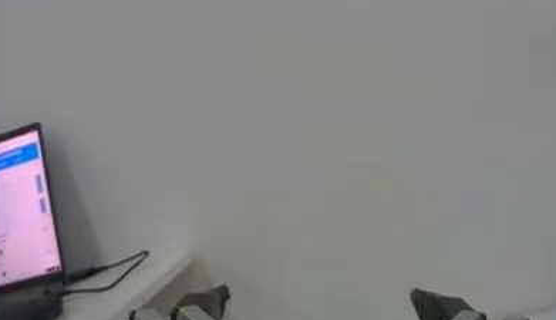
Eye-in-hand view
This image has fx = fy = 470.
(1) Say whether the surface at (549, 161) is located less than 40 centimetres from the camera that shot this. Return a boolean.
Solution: False
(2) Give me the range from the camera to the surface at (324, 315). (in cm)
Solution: About 68.7 centimetres.
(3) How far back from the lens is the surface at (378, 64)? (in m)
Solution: About 0.626 metres.
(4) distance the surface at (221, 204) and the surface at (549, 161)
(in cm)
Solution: About 45.9 centimetres.
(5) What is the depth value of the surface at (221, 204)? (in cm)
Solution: About 70.6 centimetres.
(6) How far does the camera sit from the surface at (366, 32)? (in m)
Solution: About 0.624 metres.
